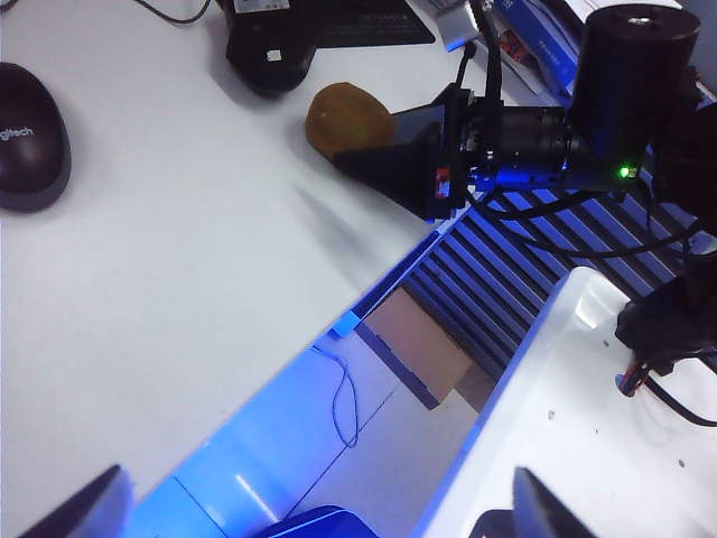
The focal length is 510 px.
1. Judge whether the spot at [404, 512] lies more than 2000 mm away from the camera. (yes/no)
no
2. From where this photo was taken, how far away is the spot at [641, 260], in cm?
94 cm
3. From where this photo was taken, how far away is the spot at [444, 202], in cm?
32 cm
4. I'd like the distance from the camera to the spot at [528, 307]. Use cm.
112 cm
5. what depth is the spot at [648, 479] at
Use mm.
384 mm
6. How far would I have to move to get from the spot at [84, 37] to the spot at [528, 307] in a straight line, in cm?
97 cm
